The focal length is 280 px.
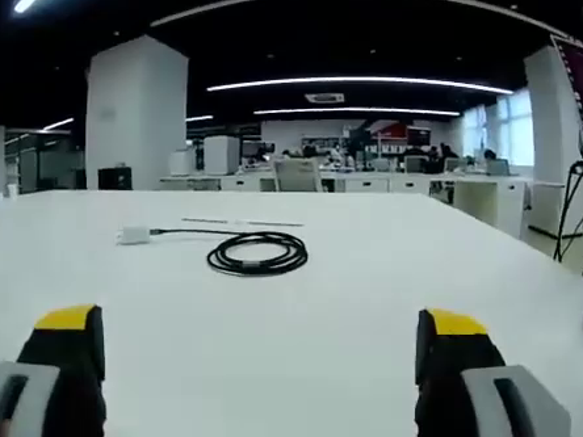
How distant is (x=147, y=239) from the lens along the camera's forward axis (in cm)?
45.8

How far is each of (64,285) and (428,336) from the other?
1.180 feet

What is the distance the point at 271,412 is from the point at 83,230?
1.948 ft

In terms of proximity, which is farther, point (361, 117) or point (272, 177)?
point (361, 117)

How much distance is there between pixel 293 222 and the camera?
63.0cm

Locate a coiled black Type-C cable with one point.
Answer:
(258,255)

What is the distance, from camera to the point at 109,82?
2.691m

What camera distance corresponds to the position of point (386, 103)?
525.7 centimetres

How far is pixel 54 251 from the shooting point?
0.350 m

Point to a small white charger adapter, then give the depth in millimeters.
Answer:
[134,234], 450 millimeters

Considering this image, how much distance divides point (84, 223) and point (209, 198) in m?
0.500

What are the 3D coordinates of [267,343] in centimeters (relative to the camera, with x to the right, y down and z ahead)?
(-1.7, 9.8, 20.2)

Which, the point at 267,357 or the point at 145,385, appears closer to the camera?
the point at 145,385

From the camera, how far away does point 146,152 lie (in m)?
2.919

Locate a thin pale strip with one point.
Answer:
(246, 222)

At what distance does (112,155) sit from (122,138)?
10.41 inches

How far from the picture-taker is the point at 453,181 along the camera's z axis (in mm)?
2522

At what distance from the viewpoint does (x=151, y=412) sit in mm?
116

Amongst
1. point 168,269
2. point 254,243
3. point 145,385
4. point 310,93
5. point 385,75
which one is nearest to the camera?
point 145,385

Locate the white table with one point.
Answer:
[351, 306]

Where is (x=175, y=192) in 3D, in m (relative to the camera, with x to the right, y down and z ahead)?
(-0.557, -0.122, 1.251)
